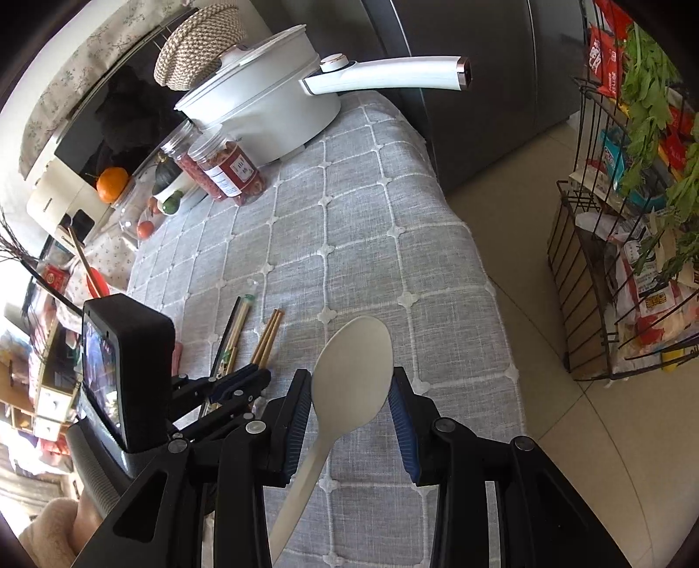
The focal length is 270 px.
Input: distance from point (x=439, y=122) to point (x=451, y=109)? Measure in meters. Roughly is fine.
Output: 0.04 meters.
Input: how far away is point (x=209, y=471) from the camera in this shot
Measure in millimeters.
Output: 63 millimeters.
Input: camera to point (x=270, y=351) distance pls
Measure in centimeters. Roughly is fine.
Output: 24 centimeters.
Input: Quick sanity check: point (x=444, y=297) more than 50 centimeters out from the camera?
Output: No.
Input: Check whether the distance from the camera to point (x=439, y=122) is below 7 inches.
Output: No.
